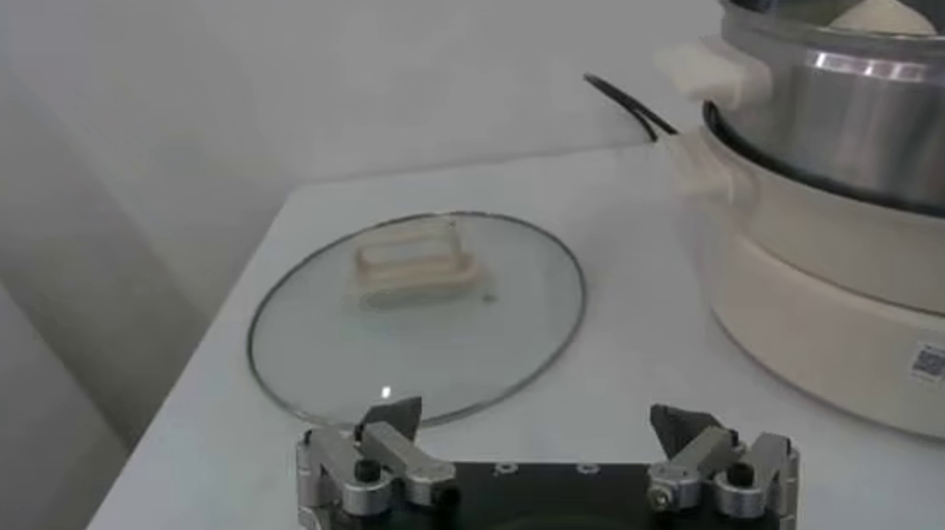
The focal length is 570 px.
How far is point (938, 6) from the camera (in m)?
0.399
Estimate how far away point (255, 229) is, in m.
0.713
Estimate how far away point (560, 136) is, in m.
0.658
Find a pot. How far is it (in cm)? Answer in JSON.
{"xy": [904, 121], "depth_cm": 23.5}
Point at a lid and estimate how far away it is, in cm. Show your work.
Location: (429, 310)
Opposite edges: (248, 346), (585, 294)
Size in the image = √((585 − 248)² + (346 − 294)²) = 341 px
Physical size ≈ 26.6 cm
Distance from the camera = focal length × physical size / size in the image = 570 × 26.6 / 341 = 44.5 cm
